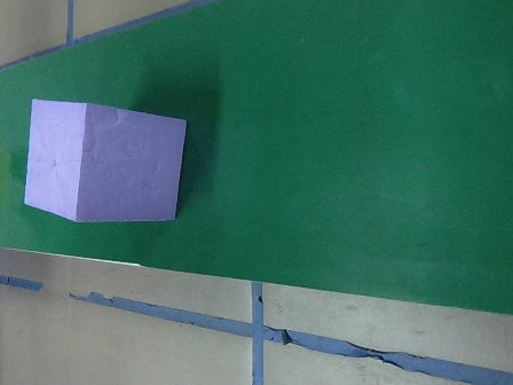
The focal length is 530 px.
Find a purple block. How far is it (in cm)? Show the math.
Pixel: (102, 159)
Edge pixels: (28, 158), (180, 169)
Apparent size = √((180 − 28)² + (169 − 158)²) = 152 px
Real size ≈ 8.1 cm
Distance from the camera = focal length × real size ÷ apparent size = 530 × 8.1 ÷ 152 = 28.2 cm
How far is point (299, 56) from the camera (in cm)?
25.6
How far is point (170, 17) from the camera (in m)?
0.313
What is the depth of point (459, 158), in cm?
20.7
